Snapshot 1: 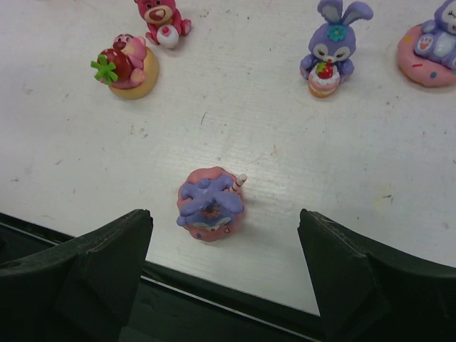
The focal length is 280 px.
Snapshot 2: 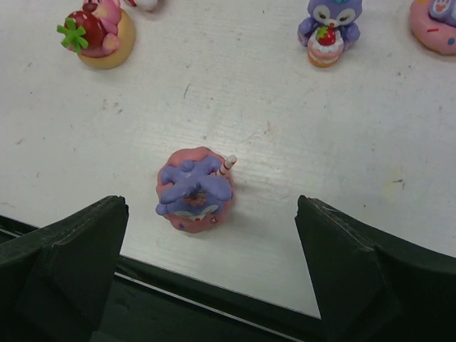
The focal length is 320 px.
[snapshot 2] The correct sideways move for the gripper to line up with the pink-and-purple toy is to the right.
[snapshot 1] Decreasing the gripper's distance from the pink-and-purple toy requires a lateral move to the right.
